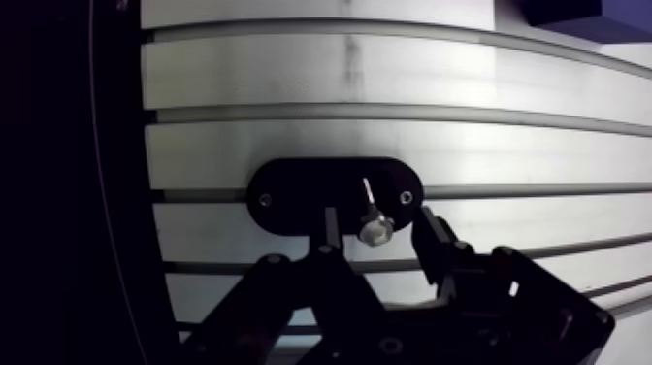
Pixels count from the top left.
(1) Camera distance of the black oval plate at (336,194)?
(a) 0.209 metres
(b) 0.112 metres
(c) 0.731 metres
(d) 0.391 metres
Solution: a
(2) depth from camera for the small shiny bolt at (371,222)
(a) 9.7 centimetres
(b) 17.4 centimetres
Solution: b
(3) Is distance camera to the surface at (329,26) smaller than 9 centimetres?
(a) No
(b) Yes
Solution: a
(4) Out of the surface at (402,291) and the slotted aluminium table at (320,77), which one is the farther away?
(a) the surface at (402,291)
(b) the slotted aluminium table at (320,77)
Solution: a
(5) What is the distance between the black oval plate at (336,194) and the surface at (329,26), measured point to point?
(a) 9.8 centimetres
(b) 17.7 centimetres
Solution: a
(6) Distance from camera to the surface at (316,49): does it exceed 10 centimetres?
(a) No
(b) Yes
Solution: b
